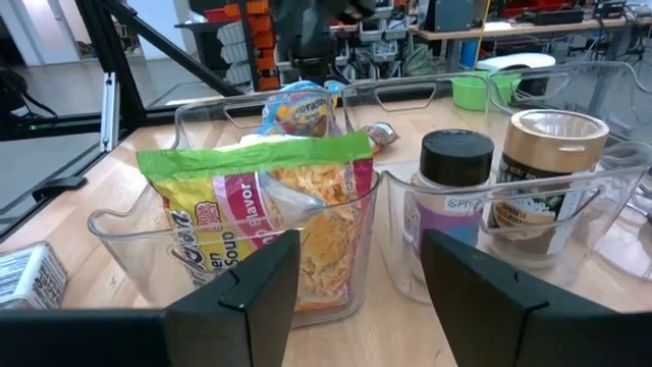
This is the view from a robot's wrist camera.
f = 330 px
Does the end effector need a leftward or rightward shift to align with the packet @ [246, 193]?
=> left
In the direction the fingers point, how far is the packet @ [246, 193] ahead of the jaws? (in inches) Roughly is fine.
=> 2
